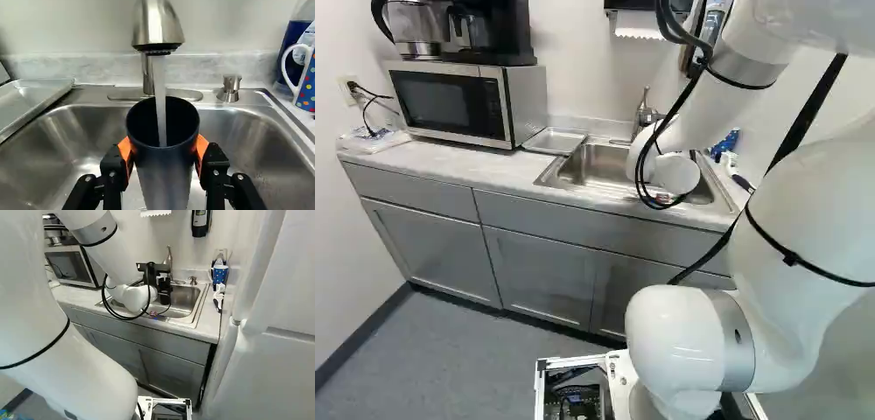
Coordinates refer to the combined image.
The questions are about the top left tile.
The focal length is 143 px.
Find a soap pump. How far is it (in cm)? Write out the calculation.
Pixel: (230, 88)
Edges: (226, 101), (231, 74)
Size in pixels = √((231 − 226)² + (101 − 74)²) = 27 px
Actual size ≈ 6.5 cm
Depth = focal length × actual size ÷ size in pixels = 143 × 6.5 ÷ 27 = 34.4 cm
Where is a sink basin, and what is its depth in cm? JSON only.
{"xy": [85, 142], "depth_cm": 40.7}
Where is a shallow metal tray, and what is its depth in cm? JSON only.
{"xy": [20, 106], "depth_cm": 36.2}
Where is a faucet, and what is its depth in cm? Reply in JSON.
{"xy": [157, 23], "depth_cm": 11.8}
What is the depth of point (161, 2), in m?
0.124
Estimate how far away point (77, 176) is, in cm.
40.6
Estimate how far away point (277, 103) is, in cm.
34.1
